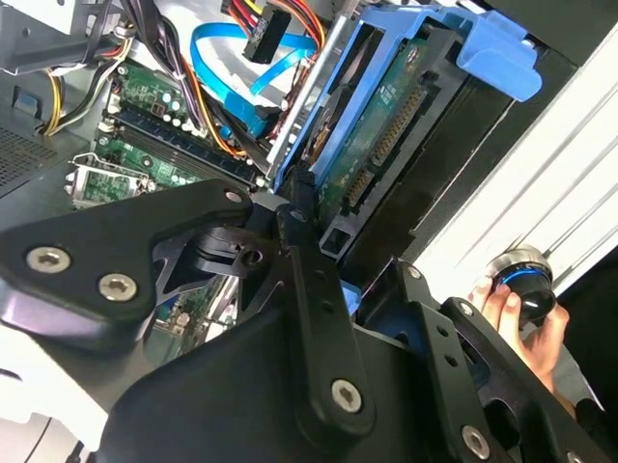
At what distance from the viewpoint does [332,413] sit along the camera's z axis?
5.8 centimetres

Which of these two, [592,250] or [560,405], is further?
[592,250]

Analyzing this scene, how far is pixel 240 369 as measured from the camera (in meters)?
0.07

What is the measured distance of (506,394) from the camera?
3.73 inches

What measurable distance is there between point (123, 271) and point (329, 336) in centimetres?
4.0

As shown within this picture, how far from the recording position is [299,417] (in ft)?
0.20

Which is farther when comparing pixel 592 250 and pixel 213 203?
pixel 592 250

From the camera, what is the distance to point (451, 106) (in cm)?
11.1

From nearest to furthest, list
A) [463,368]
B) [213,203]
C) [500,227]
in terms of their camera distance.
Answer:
1. [463,368]
2. [213,203]
3. [500,227]

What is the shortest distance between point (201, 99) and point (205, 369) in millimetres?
265

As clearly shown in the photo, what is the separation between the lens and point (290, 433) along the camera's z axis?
0.196ft

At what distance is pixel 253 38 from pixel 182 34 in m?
0.21

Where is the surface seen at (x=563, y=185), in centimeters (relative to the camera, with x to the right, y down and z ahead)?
(26.4, -4.6, 39.1)

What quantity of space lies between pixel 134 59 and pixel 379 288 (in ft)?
1.07

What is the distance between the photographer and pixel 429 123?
0.373 feet

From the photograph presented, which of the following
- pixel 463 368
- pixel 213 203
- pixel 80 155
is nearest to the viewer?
pixel 463 368

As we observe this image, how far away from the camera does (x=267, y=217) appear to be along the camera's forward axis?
119mm

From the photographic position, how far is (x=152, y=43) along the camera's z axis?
25.6cm

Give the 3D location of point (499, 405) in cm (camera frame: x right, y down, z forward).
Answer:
(4.9, 4.5, 9.7)

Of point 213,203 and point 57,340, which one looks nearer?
point 57,340

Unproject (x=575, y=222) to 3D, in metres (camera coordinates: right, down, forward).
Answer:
(0.292, -0.008, 0.411)
